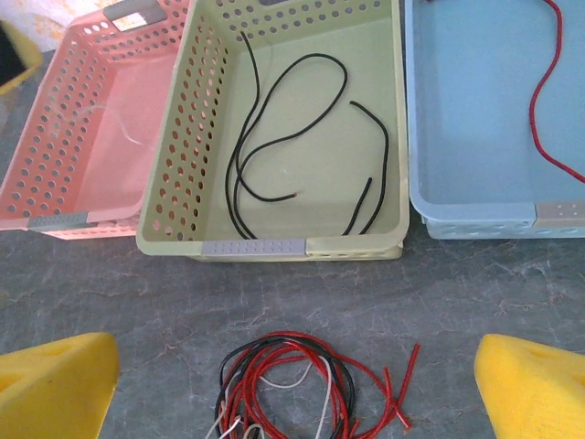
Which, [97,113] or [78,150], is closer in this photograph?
[78,150]

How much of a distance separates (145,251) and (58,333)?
0.698ft

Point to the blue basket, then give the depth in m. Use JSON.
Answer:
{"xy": [476, 219], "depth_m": 0.199}

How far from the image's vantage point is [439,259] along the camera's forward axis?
280 mm

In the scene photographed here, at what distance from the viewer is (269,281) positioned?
1.064 feet

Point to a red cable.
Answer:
(533, 110)

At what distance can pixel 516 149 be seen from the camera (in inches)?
11.26

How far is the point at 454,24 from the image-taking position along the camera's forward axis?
35.0 centimetres

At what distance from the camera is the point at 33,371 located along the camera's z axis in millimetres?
69

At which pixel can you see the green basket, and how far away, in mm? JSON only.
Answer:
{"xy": [256, 247], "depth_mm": 243}

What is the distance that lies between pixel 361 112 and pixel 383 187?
0.09 metres

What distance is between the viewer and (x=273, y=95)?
398 millimetres

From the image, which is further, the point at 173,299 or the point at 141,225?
the point at 173,299

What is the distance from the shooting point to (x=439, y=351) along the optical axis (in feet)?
0.84

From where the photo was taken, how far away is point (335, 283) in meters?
0.30

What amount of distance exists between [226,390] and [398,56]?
11.51 inches

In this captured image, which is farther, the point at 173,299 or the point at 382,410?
the point at 173,299

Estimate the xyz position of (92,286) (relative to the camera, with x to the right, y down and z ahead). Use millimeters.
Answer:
(-228, 79, 398)

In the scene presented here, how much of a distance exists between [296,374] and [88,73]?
474 millimetres

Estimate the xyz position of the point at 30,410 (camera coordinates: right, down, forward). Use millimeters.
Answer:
(-48, 35, 65)
